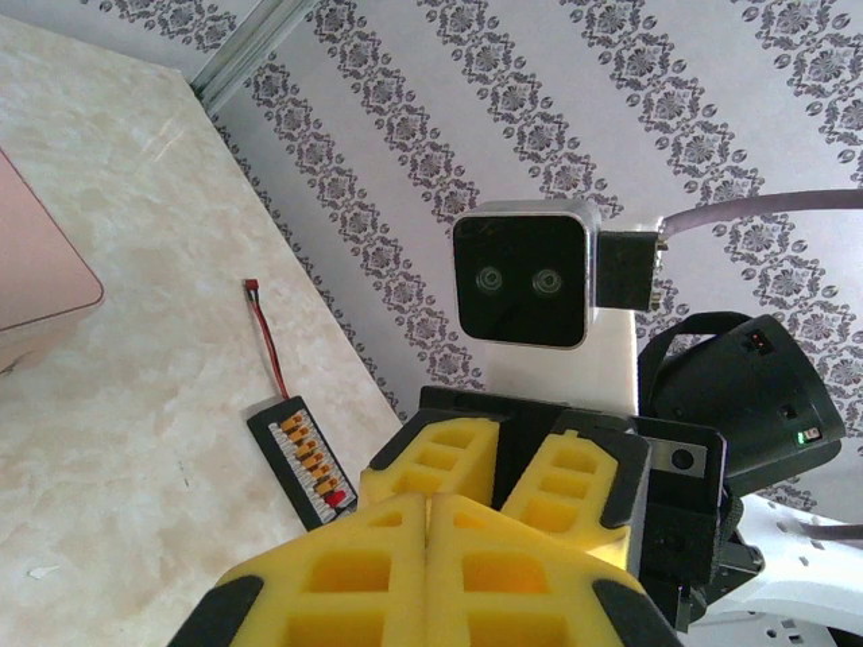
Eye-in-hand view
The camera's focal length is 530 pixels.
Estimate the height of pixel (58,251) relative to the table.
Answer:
Its height is 87 mm.
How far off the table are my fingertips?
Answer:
The drop is 313 mm.
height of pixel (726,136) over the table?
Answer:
It's 500 mm up.
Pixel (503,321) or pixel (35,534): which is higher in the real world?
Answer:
It's pixel (503,321).
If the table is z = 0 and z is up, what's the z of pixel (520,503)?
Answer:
Its height is 318 mm.
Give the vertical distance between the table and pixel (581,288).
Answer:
Its height is 347 mm.
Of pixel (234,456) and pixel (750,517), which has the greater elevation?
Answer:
Pixel (750,517) is higher.
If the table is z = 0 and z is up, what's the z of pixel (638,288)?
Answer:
Its height is 360 mm.
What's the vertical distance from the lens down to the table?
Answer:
The camera is at 367 mm.
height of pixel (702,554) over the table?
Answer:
Its height is 337 mm.
